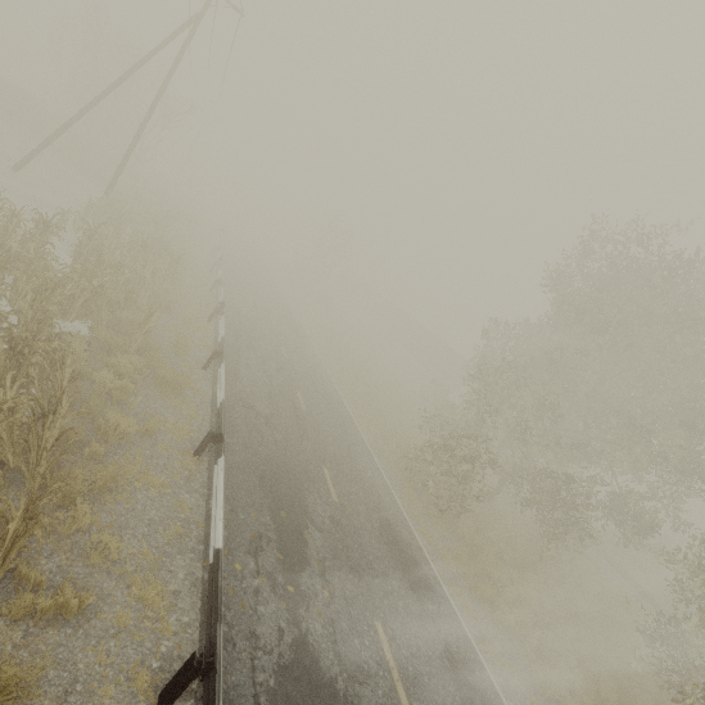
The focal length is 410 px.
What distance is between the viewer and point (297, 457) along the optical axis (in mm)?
12231

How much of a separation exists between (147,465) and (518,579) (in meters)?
14.4

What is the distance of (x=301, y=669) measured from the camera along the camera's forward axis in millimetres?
6348

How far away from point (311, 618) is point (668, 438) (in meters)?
18.0

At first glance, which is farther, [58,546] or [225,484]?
[225,484]

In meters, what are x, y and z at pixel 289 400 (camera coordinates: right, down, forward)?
(-2.49, 1.87, 15.84)

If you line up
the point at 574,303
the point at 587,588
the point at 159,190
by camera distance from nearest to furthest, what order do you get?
the point at 574,303 → the point at 587,588 → the point at 159,190

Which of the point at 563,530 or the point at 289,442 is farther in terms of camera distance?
the point at 563,530

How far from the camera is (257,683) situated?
573 centimetres

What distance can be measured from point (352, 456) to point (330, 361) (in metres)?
12.7

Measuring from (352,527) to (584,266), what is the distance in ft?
56.7

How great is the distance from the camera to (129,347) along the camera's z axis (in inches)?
434

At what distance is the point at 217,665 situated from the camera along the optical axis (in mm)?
4785

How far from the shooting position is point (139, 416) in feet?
30.8

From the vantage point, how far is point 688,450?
17885mm

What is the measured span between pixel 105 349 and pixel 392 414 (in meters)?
17.3

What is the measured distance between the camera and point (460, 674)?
348 inches

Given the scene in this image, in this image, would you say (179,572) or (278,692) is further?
(179,572)

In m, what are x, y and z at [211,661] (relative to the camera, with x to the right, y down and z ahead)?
(-1.73, 3.78, 4.82)

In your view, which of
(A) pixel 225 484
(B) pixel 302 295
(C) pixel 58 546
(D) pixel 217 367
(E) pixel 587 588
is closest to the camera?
(C) pixel 58 546

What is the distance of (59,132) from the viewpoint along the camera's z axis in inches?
745
